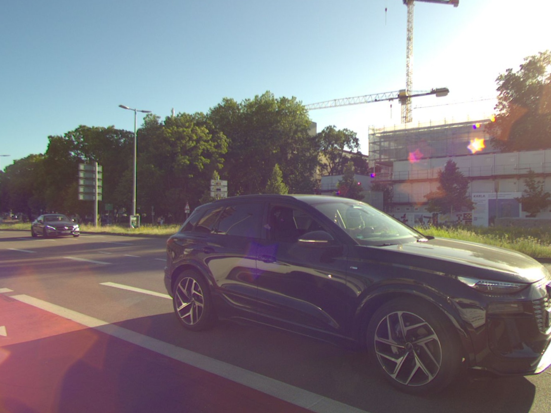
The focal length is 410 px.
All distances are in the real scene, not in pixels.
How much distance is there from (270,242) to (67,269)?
9.06m

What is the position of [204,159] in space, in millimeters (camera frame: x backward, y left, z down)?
(-69616, 11887, -7725)

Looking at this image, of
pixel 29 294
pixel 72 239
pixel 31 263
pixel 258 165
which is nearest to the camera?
pixel 29 294

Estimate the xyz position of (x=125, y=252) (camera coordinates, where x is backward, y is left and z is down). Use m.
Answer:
(-16.10, 5.74, 1.71)

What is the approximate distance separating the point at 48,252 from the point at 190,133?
54.0 metres

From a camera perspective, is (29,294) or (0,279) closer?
(29,294)

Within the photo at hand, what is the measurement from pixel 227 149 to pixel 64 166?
33.0m

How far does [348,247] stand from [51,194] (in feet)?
283

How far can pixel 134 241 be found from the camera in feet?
71.0

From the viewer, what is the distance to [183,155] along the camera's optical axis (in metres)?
63.9

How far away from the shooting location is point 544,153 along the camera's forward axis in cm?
4218

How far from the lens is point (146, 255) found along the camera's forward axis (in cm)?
1468

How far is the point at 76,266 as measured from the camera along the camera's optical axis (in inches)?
473

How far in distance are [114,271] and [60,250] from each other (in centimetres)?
834

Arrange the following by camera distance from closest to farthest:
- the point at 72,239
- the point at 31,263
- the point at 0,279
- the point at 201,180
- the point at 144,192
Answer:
the point at 0,279 < the point at 31,263 < the point at 72,239 < the point at 144,192 < the point at 201,180

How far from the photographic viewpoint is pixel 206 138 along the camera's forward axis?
66.2 m

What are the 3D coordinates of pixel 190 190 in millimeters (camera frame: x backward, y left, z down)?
(-64696, 13101, -2424)

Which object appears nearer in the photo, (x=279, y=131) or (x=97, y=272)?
(x=97, y=272)

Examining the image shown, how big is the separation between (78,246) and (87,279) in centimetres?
1104

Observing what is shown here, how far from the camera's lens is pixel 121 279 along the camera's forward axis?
9.58 meters

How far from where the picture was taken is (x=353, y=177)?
3548cm

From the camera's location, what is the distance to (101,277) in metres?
9.72

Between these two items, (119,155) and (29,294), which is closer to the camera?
(29,294)
